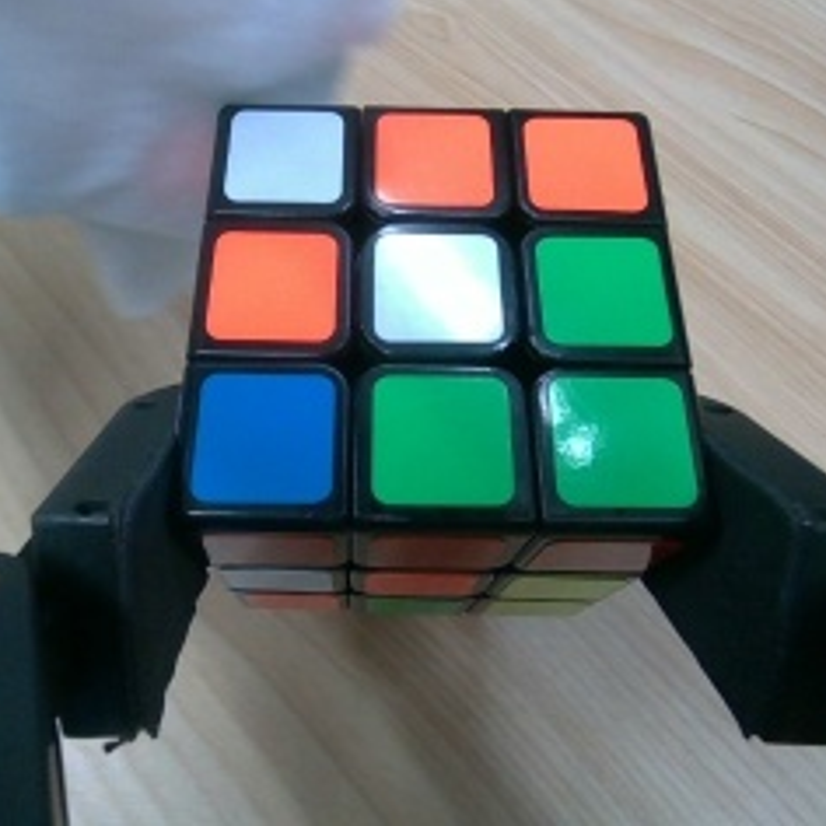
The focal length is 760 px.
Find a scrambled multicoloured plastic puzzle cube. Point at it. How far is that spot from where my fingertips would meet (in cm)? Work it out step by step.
Where the fingertips would meet: at (405, 449), depth ≈ 11.2 cm
Scrambled multicoloured plastic puzzle cube: at (442, 449), depth ≈ 7.0 cm
Ahead = object depth − fingertip depth = 7.0 − 11.2 = -4.2 cm
Right of the fingertips ≈ 0.0 cm
Down from the fingertips ≈ -0.2 cm
Distance = √(ahead² + right² + down²) = √((-4.2)² + 0.0² + (-0.2)²) = 4.2 cm
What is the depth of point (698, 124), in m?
0.236
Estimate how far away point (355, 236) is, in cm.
8.4
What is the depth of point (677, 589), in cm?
7.9
